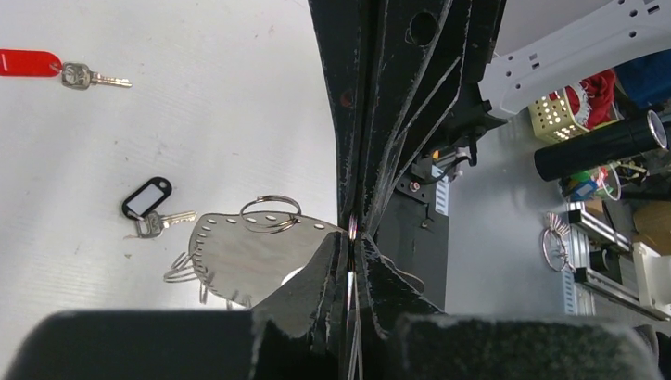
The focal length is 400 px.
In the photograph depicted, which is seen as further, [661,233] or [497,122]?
[661,233]

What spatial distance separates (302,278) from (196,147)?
0.337 meters

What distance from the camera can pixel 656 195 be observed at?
9.054 ft

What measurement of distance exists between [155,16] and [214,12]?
0.220 ft

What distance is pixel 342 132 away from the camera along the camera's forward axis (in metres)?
0.139

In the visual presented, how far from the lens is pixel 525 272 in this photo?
2.201 ft

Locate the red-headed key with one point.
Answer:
(22, 63)

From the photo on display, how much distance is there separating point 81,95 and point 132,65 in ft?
0.187

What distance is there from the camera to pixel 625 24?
368 millimetres

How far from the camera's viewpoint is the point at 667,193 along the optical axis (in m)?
2.653

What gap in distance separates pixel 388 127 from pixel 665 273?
1064mm

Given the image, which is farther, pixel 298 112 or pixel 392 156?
pixel 298 112

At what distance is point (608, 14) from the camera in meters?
0.379

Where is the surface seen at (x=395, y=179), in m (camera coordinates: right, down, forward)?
(0.025, -0.004, 0.164)

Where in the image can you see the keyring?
(246, 254)

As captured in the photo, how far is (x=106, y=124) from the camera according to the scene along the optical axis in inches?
14.26

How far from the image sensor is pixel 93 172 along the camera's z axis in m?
0.347

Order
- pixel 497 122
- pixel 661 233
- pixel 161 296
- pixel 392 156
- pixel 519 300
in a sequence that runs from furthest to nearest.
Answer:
pixel 661 233 → pixel 519 300 → pixel 497 122 → pixel 161 296 → pixel 392 156

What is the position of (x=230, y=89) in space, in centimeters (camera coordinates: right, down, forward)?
(-11.3, -10.9, 44.2)

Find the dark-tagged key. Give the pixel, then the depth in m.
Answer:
(146, 200), 0.361 m
